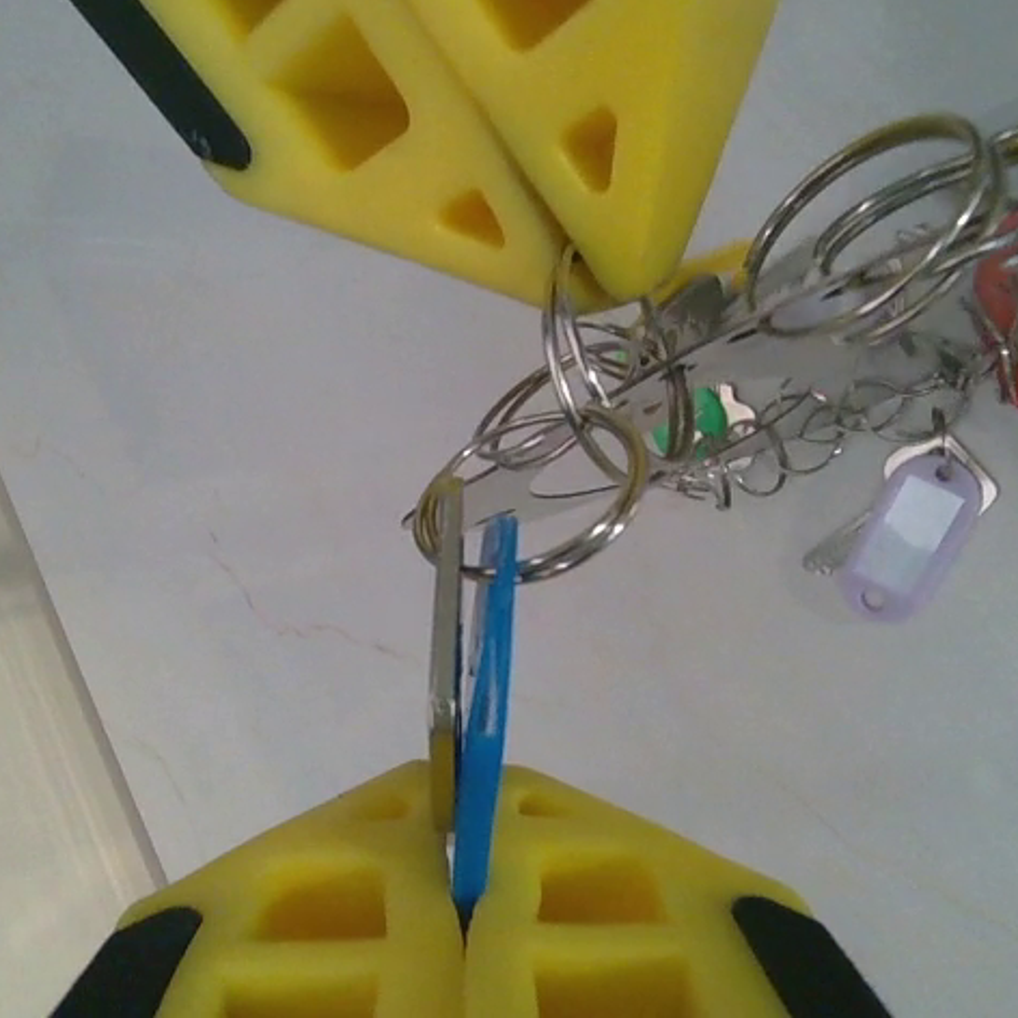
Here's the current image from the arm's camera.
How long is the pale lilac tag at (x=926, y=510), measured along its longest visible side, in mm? I'd put the pale lilac tag at (x=926, y=510) at 48 mm.
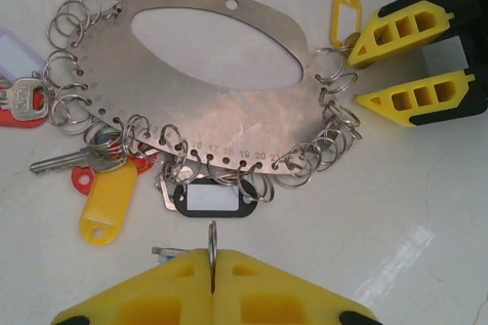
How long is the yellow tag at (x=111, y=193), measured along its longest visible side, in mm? I'd put the yellow tag at (x=111, y=193) at 41 mm.
